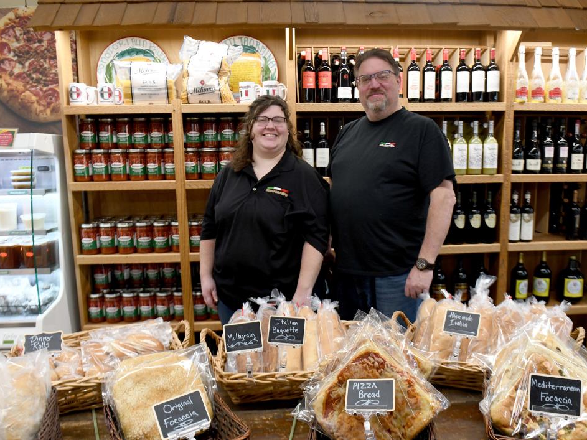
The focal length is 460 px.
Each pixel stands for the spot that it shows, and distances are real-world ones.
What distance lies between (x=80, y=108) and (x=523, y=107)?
8.54ft

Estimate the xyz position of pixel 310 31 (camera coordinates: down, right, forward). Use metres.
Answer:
(-1.21, 0.11, 2.95)

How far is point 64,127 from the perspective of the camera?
2604 millimetres

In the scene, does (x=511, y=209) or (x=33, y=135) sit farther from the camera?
(x=511, y=209)

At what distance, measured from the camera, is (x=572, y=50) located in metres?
2.94

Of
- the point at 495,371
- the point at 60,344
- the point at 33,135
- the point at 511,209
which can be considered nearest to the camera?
the point at 495,371

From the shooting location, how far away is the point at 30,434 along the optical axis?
93 centimetres

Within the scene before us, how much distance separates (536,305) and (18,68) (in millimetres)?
3408

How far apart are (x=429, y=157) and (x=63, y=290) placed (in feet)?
7.12

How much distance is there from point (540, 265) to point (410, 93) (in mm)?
1544

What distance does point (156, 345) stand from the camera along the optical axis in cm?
131

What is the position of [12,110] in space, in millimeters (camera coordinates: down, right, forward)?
(-760, -1949, 3198)

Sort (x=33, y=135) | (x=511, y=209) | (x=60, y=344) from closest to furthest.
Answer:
(x=60, y=344) → (x=33, y=135) → (x=511, y=209)

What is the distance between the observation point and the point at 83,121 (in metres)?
2.69

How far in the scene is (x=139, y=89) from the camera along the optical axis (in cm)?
261

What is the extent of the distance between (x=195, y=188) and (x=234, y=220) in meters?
0.92

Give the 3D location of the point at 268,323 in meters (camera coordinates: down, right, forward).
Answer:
(0.29, -0.07, 1.29)

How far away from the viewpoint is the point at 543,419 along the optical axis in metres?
0.92

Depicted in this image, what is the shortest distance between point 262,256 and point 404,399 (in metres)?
1.01

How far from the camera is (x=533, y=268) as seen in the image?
3.40 metres

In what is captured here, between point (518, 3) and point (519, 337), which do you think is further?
point (518, 3)

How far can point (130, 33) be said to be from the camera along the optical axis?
290 cm

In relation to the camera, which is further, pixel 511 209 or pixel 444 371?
pixel 511 209
